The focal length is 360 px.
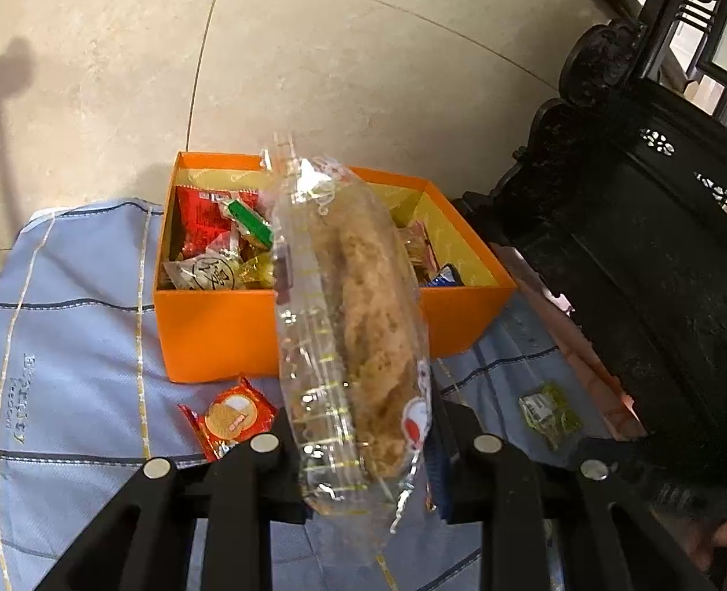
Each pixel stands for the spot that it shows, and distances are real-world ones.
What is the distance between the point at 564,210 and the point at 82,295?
70.3cm

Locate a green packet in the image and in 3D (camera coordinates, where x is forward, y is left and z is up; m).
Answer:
(548,412), at (0.380, -0.225, -0.144)

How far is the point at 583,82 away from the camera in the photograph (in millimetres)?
375

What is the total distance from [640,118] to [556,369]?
1.371 feet

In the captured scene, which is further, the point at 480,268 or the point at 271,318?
the point at 480,268

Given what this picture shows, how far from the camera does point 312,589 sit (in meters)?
0.202

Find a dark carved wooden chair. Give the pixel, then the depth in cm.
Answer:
(670, 267), 36.7 cm

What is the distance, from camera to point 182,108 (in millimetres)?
359

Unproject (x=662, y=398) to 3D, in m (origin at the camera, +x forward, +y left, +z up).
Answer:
(0.348, -0.409, -0.144)

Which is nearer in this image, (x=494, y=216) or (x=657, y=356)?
(x=657, y=356)

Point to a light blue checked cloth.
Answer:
[67,371]

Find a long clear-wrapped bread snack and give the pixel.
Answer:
(363,325)

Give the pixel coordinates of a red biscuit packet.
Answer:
[232,417]

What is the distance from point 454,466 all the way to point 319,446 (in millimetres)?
33

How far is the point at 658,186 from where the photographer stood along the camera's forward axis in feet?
1.227

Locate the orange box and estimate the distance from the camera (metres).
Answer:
(218,336), 0.272 metres

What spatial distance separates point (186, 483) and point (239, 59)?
0.434 metres

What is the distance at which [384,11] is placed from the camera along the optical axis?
0.337 m

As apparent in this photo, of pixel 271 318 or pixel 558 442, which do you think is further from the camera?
pixel 558 442

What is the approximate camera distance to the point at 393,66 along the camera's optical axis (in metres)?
0.400

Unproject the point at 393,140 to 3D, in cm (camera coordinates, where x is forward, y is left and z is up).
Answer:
(48.6, -4.2, 22.6)

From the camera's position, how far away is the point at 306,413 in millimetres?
88

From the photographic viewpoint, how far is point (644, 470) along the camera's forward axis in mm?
157
